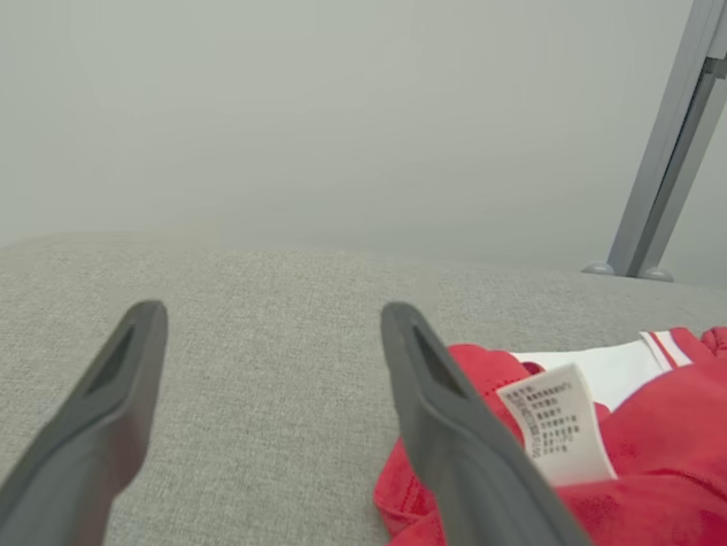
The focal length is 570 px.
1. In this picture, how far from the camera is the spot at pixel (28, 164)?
about 75.9 centimetres
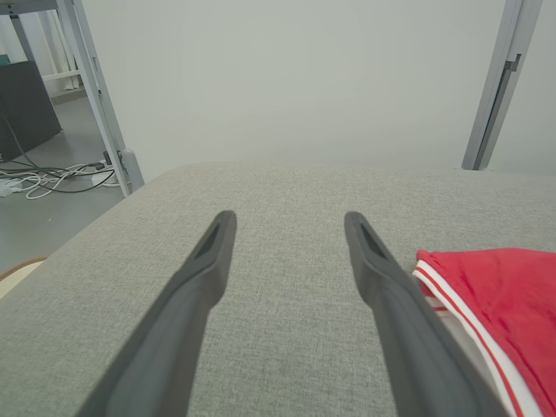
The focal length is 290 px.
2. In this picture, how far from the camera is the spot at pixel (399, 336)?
about 6.2 centimetres
